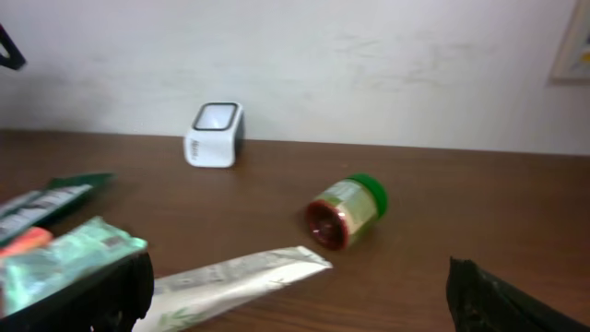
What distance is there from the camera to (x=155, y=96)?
661 mm

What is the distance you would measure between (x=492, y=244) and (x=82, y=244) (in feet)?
1.56

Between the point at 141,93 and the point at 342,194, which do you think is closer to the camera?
the point at 342,194

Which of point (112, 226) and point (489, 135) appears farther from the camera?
point (489, 135)

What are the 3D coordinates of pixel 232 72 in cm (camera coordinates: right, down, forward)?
(-12.1, -18.7, 60.6)

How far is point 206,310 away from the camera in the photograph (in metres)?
0.25

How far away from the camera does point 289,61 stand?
22.68 inches

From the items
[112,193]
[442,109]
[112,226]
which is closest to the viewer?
[112,226]

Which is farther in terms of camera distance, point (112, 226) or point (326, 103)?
point (326, 103)

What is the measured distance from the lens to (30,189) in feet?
1.64

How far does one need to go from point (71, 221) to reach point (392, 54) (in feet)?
1.90

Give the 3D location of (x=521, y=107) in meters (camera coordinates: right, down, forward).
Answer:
(0.416, -0.104, 0.538)

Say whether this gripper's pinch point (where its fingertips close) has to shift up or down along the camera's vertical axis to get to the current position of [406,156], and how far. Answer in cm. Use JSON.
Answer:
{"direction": "up", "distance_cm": 5.1}

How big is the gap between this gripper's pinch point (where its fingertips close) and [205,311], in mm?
193

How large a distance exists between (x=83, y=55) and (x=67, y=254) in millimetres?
518

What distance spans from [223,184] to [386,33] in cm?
38.6

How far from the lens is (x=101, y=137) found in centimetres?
70.3

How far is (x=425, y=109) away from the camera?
1.872ft

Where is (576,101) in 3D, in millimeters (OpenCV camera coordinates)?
(497, -110, 519)

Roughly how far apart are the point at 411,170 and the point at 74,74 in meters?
0.75

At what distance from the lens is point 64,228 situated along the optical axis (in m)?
0.41

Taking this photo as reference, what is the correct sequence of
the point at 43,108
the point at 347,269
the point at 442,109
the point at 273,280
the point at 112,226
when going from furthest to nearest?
1. the point at 43,108
2. the point at 442,109
3. the point at 112,226
4. the point at 347,269
5. the point at 273,280

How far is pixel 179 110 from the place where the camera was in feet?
2.18

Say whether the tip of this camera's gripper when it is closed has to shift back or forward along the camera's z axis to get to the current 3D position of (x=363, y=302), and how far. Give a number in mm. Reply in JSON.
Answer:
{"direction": "forward", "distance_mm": 195}

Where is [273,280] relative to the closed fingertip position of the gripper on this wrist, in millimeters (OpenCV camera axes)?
(-17, 70, 176)

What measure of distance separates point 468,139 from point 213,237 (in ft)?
1.67

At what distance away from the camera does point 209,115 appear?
572 mm
